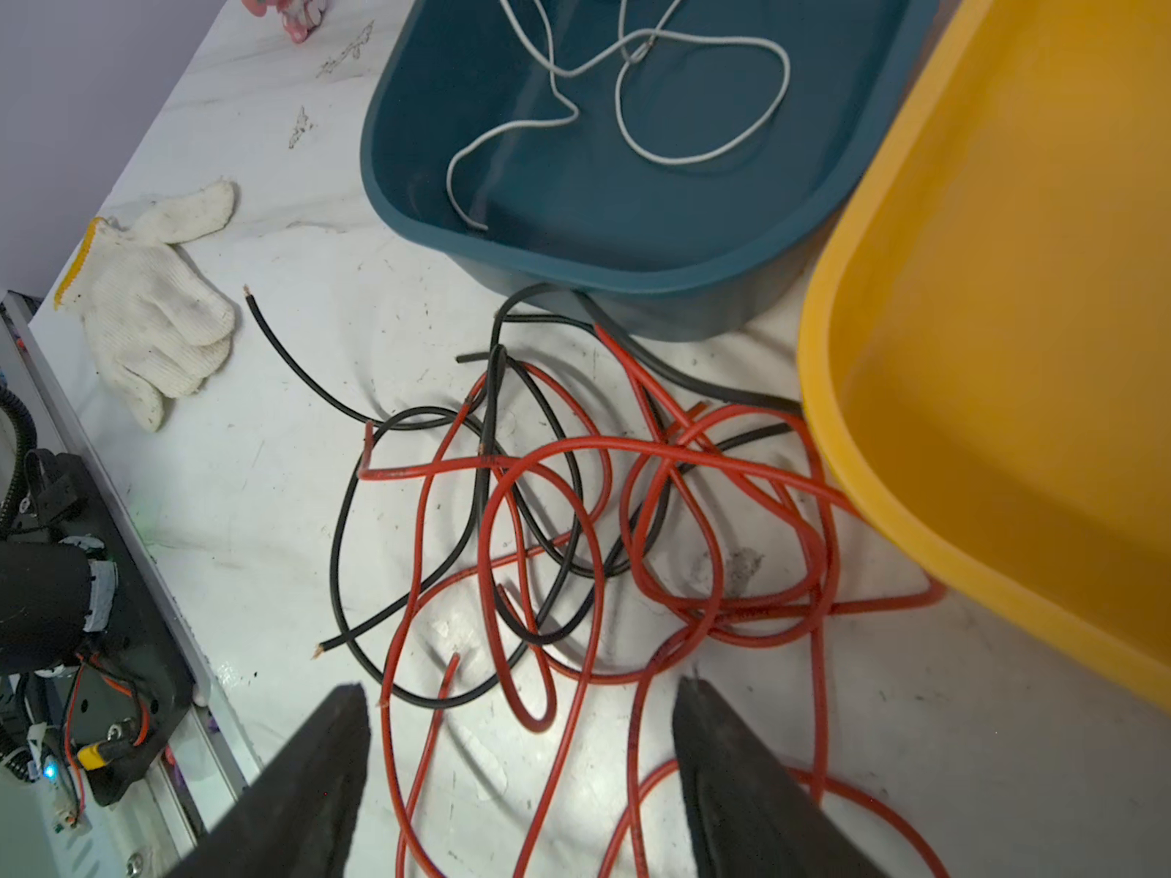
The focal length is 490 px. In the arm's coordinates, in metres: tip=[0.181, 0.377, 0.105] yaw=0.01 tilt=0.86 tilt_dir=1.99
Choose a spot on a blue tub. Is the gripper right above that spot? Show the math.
Blue tub: pixel (686, 245)
Going straight down, the gripper lands at: (613, 652)
Error right in the image ≈ 0.038 m
Error up in the image ≈ 0.137 m
Image right, in the arm's axes = (cos(yaw), sin(yaw)) = (cos(0.01), sin(0.01)) = (1.000, 0.010)
Image up, in the arm's axes = (-sin(yaw), cos(yaw)) = (-0.010, 1.000)
Move = error right · image right + error up · image up = 0.038 · (1.000, 0.010) + 0.137 · (-0.010, 1.000) = (0.037, 0.137) m
Goal = tip + move = (0.181, 0.377) + (0.037, 0.137) = (0.218, 0.514) m
Distance to move = √(0.037² + 0.137²) = 0.142 m
Lined up (within 0.02 m)? 0.142 ≥ 0.02, so no
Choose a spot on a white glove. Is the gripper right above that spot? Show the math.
White glove: pixel (159, 324)
Going straight down, the gripper lands at: (613, 652)
Error right in the image ≈ -0.260 m
Error up in the image ≈ 0.165 m
Image right, in the arm's axes = (cos(yaw), sin(yaw)) = (cos(0.01), sin(0.01)) = (1.000, 0.010)
Image up, in the arm's axes = (-sin(yaw), cos(yaw)) = (-0.010, 1.000)
Move = error right · image right + error up · image up = -0.260 · (1.000, 0.010) + 0.165 · (-0.010, 1.000) = (-0.262, 0.162) m
Goal = tip + move = (0.181, 0.377) + (-0.262, 0.162) = (-0.081, 0.539) m
Distance to move = √((-0.262)² + 0.162²) = 0.308 m
Lined up (within 0.02 m)? 0.308 ≥ 0.02, so no
